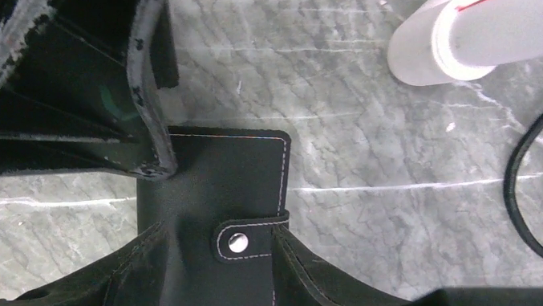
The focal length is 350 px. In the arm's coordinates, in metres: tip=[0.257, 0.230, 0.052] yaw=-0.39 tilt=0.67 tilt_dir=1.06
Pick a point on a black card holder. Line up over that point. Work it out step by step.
Black card holder: pixel (216, 204)
Where the gripper would land: (216, 219)
Offset right in the image ≈ 0.000 m
Offset up in the image ≈ 0.008 m
Image right, in the arm's axes = (cos(yaw), sin(yaw)) = (cos(-0.39), sin(-0.39)) = (0.925, -0.380)
Image up, in the arm's axes = (-sin(yaw), cos(yaw)) = (0.380, 0.925)
Move = offset right × image right + offset up × image up = 0.000 × (0.925, -0.380) + 0.008 × (0.380, 0.925) = (0.003, 0.007) m
Goal = tip + move = (0.257, 0.230) + (0.003, 0.007) = (0.260, 0.237) m
Distance to move = √(0.003² + 0.007²) = 0.008 m
Lined up to begin with (within 0.02 m)? 0.008 < 0.02, so yes
